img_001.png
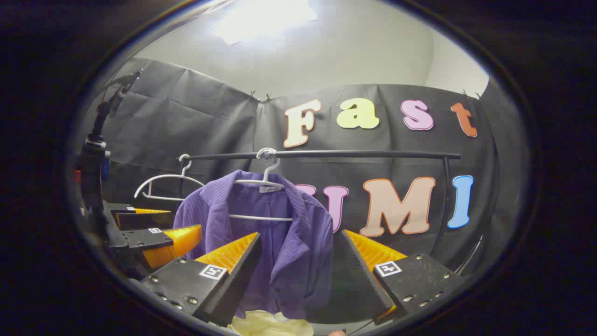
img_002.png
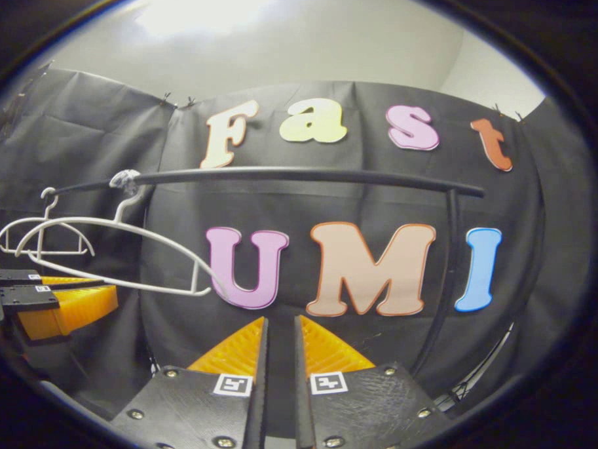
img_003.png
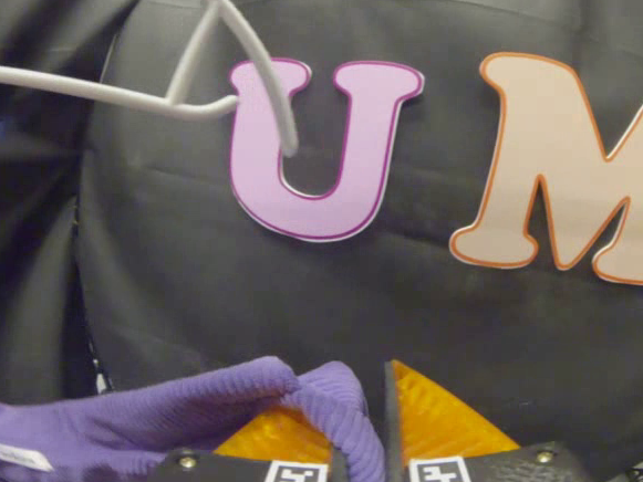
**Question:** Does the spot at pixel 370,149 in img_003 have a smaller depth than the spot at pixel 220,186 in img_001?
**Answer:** No.

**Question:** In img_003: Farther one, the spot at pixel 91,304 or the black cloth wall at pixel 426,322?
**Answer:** spot at pixel 91,304

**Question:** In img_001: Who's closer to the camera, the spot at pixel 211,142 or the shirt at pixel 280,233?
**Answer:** shirt at pixel 280,233

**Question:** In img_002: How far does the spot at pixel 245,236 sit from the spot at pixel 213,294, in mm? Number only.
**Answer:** 238

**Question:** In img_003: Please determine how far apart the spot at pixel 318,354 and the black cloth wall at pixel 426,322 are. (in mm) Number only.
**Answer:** 160

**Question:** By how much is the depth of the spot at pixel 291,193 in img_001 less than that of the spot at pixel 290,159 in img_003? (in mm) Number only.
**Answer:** 121

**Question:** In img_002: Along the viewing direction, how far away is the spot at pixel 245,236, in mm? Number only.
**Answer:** 614

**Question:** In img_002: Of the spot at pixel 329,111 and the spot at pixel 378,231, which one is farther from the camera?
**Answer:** spot at pixel 329,111

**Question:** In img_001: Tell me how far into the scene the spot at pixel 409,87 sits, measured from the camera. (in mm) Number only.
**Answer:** 651

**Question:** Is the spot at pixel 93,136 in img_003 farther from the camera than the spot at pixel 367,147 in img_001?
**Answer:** No.

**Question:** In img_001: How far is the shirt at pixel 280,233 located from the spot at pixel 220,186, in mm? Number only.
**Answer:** 176

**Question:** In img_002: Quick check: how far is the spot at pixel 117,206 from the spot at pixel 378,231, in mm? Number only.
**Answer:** 875

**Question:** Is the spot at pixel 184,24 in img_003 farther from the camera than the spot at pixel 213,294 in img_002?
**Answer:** No.

